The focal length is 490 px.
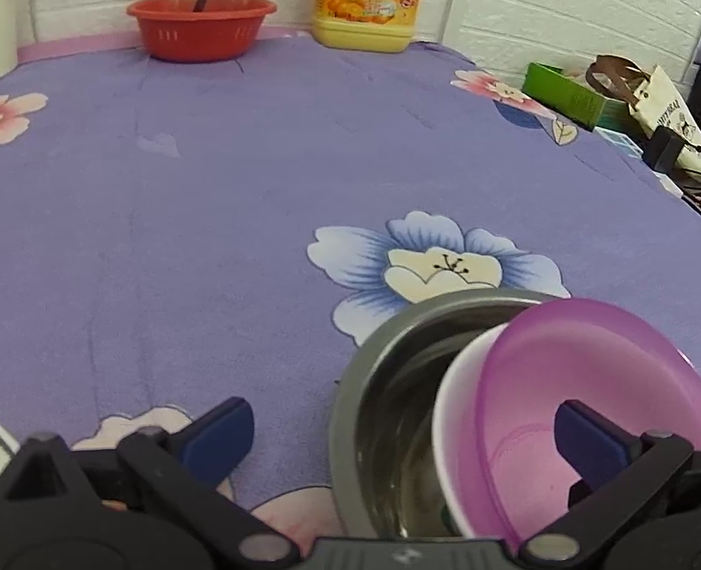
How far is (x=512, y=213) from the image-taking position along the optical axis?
1.055 ft

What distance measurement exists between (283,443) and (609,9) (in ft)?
3.601

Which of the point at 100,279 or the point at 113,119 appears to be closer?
the point at 100,279

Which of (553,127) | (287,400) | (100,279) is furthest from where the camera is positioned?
(553,127)

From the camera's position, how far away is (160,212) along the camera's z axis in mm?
268

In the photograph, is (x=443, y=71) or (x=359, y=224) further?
(x=443, y=71)

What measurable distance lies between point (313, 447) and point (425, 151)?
0.907 ft

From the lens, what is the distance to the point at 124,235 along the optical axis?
0.809ft

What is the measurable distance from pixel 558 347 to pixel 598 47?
1043mm

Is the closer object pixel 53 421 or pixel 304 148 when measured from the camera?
pixel 53 421

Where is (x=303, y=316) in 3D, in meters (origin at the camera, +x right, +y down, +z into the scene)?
(-0.021, 0.014, 0.221)

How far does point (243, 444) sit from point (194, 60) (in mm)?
491

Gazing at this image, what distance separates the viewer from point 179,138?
343 mm

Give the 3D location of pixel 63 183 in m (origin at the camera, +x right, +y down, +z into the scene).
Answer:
(-0.190, -0.065, 0.279)

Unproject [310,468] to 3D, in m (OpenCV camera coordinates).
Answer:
(-0.015, 0.064, 0.163)

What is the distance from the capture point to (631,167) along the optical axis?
438mm

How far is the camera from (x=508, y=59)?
0.854m

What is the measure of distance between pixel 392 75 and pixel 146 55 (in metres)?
0.302

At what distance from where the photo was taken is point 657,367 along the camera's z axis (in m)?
0.144

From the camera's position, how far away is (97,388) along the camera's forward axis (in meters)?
0.174

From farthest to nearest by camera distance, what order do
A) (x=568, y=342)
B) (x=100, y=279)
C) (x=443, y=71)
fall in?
(x=443, y=71)
(x=100, y=279)
(x=568, y=342)

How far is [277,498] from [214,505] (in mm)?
89

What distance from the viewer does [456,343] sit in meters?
0.179
